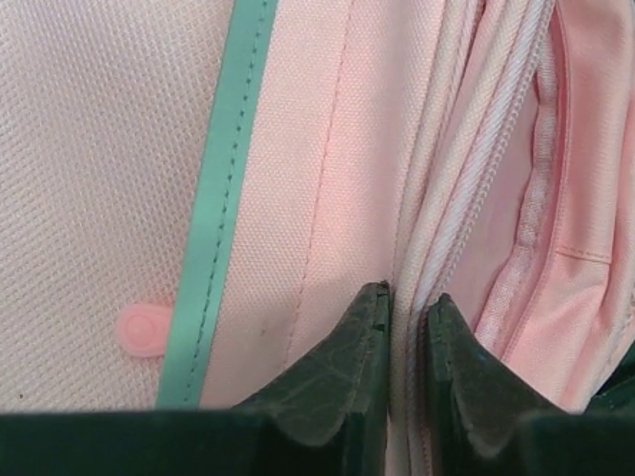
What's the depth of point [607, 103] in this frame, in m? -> 0.214
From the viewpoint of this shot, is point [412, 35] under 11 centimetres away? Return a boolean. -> False
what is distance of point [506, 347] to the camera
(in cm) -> 21.9
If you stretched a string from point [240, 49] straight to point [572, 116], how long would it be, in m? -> 0.124
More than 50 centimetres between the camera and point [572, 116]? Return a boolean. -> False
